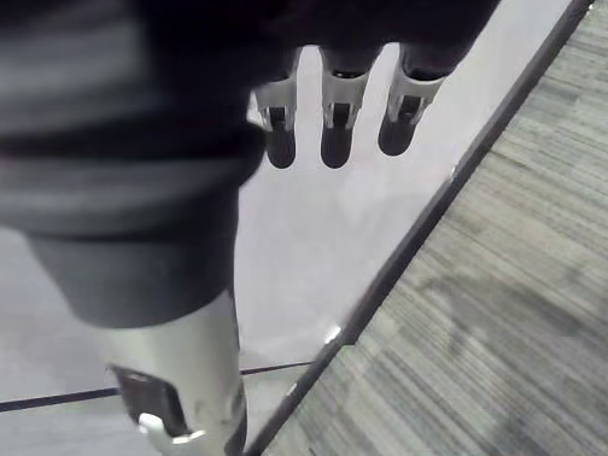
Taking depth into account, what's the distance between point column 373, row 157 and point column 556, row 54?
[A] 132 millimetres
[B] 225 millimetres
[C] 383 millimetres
C
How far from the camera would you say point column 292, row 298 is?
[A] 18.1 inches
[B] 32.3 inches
A
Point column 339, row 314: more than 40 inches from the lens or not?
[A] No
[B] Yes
A
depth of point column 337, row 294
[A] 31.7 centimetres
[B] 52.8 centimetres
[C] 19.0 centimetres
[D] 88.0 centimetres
B
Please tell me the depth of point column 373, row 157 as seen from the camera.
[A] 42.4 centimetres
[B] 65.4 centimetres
A
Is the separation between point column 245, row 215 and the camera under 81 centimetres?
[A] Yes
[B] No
A
